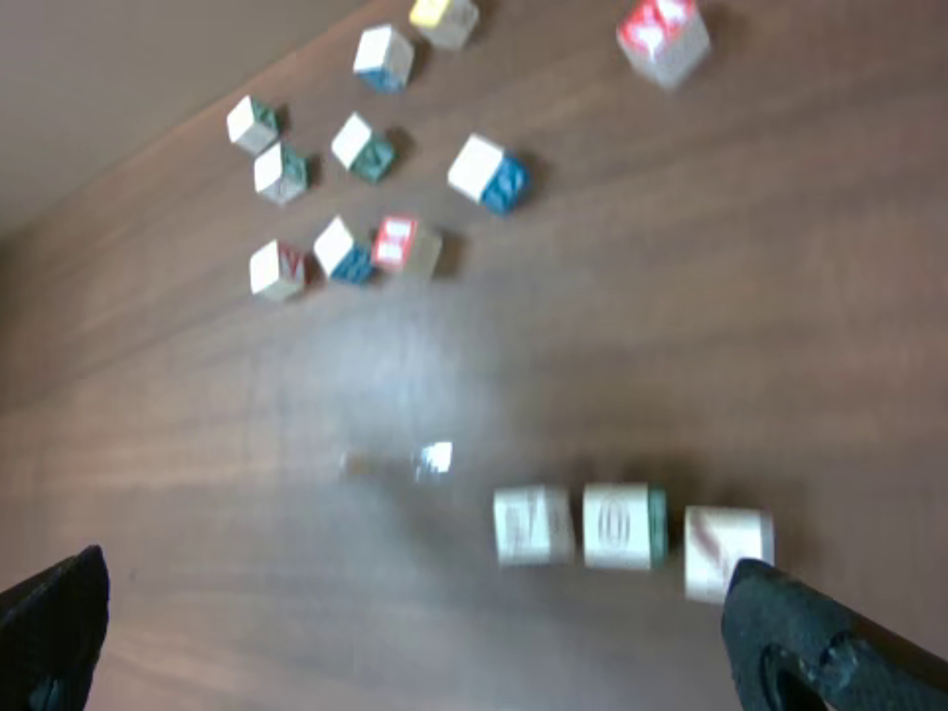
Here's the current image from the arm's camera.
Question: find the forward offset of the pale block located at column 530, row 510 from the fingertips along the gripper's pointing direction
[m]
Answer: 0.181

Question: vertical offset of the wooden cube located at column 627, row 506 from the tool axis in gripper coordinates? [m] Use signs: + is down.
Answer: 0.108

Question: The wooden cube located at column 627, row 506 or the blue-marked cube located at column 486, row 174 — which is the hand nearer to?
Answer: wooden cube

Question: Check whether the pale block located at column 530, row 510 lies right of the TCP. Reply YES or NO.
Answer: YES

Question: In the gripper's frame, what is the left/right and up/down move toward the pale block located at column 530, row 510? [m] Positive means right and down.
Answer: [0.054, 0.128]

